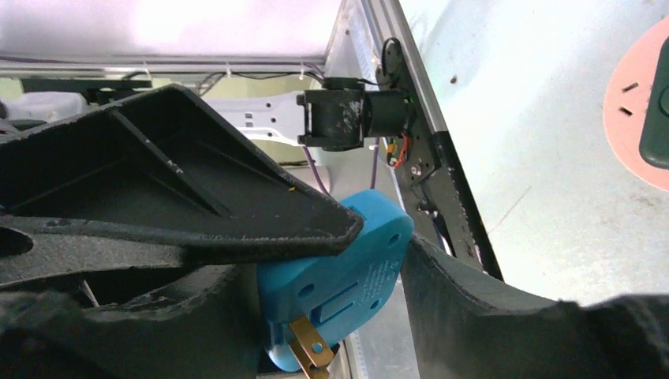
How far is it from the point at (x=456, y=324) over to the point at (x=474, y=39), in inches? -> roughly 13.7 inches
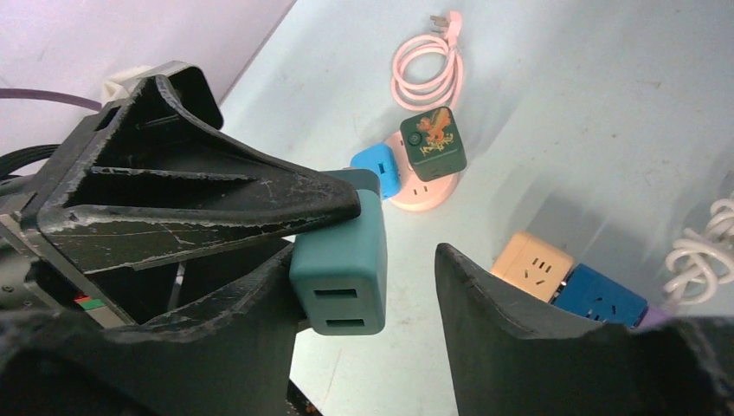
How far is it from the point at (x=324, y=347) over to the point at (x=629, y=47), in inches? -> roughly 19.9 inches
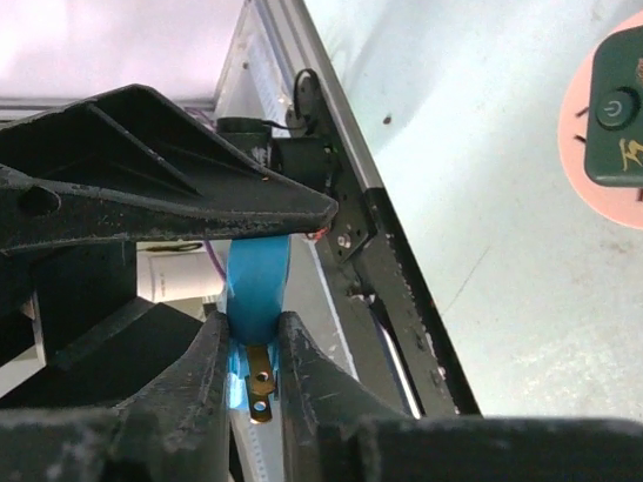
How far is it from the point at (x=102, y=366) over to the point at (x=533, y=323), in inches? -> roughly 10.8 inches
